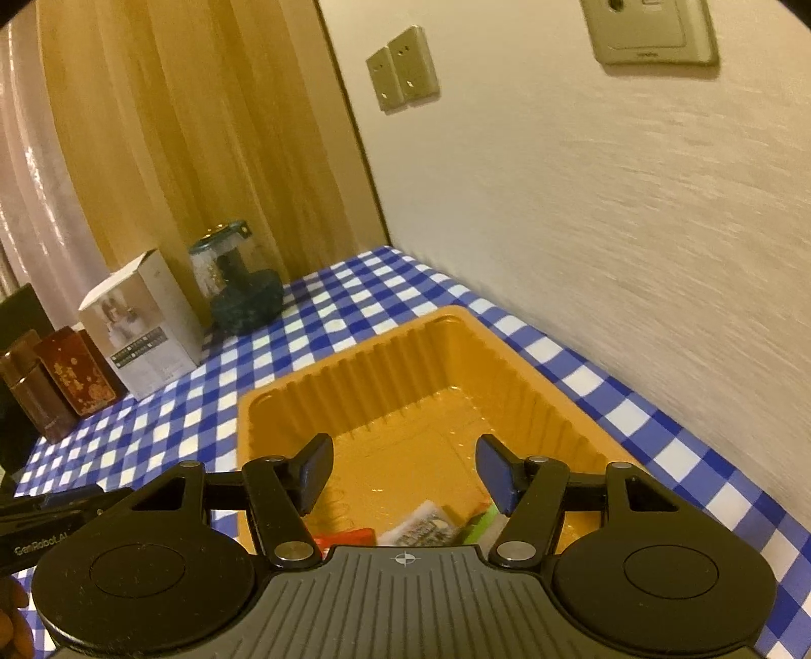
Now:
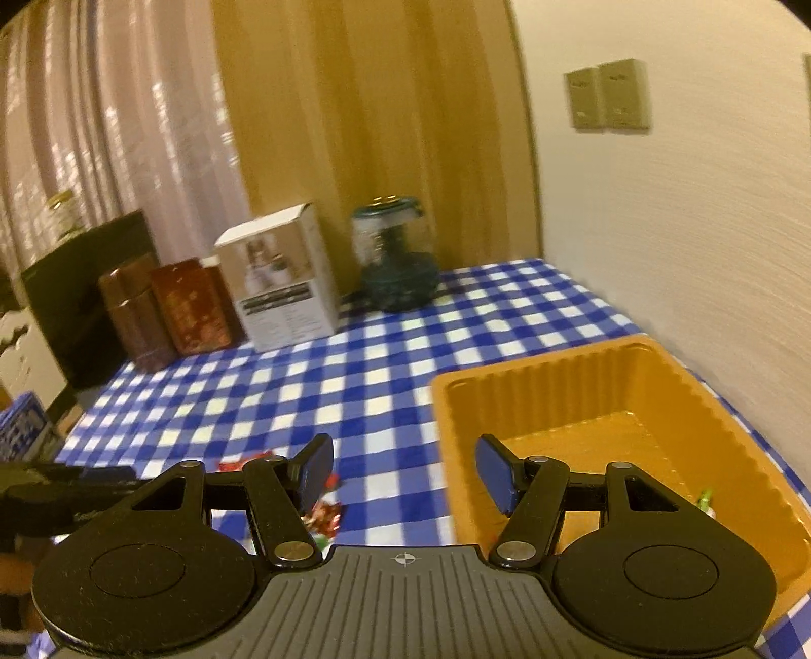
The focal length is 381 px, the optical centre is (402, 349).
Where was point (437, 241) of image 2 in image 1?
[279, 253]
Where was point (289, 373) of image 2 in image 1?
[161, 414]
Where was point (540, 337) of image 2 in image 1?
[374, 328]
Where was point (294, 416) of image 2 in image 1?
[164, 454]
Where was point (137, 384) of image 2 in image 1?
[50, 454]
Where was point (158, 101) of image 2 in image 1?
[32, 167]
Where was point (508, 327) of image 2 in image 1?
[345, 325]
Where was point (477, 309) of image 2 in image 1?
[319, 313]
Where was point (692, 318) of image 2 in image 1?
[520, 272]
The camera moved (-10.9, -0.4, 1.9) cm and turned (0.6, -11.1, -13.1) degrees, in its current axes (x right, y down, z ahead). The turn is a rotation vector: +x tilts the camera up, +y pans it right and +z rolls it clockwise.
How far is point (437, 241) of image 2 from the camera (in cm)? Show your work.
Same point in image 1: (279, 253)
Lens distortion: too large to triangulate
Depth: about 65.1 cm
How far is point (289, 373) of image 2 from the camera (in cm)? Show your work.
Same point in image 1: (161, 414)
Lens distortion: too large to triangulate
Depth: about 49.0 cm
